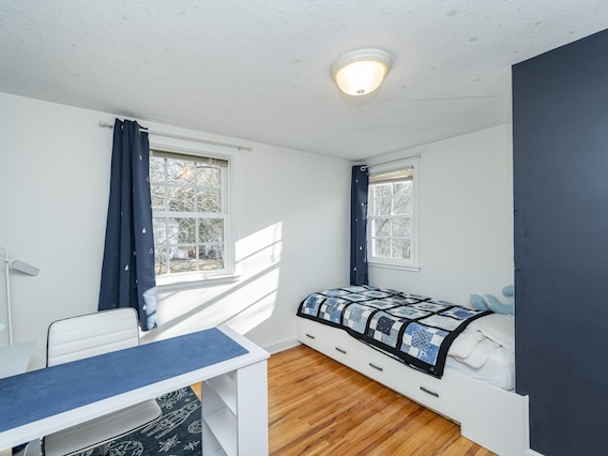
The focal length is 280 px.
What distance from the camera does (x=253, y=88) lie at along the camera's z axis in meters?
1.92

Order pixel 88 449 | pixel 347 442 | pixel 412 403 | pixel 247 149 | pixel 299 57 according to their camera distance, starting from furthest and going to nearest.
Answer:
pixel 247 149 → pixel 412 403 → pixel 347 442 → pixel 299 57 → pixel 88 449

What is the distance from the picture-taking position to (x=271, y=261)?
10.6 feet

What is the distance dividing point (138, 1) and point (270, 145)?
6.82 ft

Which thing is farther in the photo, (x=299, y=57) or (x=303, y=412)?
(x=303, y=412)

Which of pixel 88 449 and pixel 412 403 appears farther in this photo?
pixel 412 403

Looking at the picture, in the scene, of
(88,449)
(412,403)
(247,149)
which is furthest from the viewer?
(247,149)

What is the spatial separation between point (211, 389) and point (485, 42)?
238cm

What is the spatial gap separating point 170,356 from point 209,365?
25 centimetres

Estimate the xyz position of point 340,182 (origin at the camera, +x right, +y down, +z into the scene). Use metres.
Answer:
(0.50, -0.62, 3.91)

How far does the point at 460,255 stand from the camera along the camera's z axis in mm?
3039

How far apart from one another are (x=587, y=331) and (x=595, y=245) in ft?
1.42

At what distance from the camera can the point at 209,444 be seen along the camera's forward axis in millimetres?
1644

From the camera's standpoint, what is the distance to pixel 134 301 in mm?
2331

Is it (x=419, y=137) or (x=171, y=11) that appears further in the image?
(x=419, y=137)

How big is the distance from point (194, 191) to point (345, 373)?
2.33m

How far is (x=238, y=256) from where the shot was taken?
9.78 ft

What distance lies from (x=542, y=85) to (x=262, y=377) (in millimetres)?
2165

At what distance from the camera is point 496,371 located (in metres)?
1.88

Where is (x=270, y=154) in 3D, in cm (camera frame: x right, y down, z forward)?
(-39, -83, 322)

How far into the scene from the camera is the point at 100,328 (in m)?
1.65

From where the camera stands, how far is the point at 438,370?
2.09 m

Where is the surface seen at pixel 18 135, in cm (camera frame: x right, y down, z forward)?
(-203, -66, 197)
